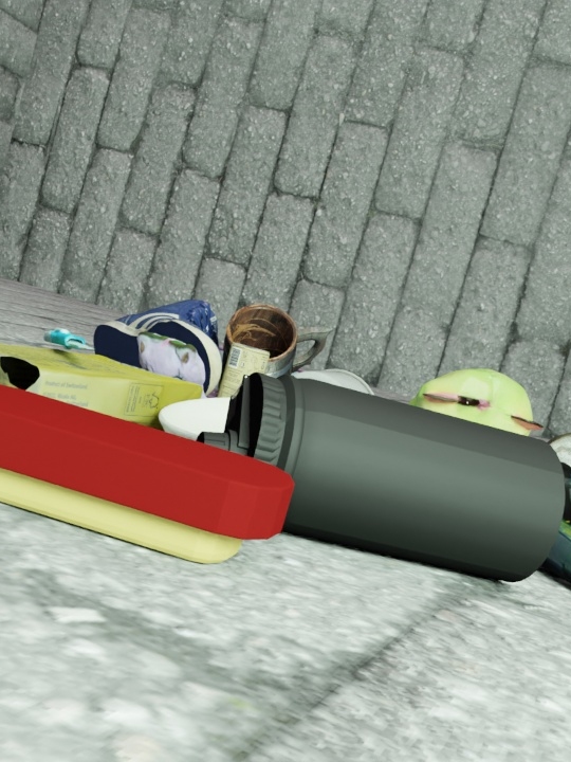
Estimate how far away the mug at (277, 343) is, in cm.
104.5
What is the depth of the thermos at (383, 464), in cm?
54.5
